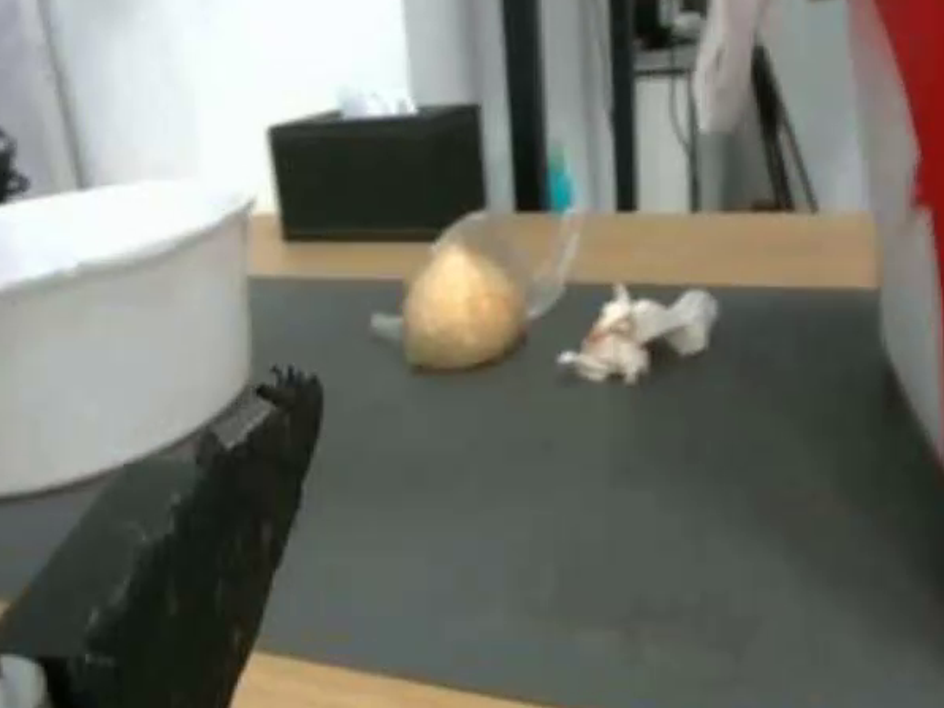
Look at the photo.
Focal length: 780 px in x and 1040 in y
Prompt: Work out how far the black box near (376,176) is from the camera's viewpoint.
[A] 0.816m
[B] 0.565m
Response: A

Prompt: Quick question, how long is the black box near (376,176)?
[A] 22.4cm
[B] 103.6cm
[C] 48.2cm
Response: A

